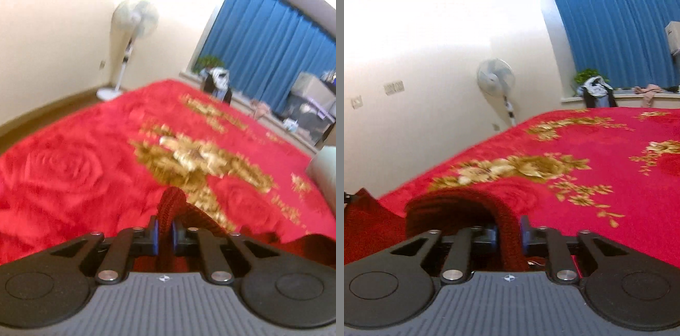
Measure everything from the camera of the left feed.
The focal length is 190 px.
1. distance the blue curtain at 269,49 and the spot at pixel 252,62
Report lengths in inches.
13.3
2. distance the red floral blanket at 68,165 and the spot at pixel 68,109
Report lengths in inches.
57.2
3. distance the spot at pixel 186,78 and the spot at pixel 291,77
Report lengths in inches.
61.0
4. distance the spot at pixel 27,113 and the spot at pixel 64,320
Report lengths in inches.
59.5
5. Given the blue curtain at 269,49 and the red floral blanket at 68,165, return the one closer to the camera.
red floral blanket
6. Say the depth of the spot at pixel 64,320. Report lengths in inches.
1.3
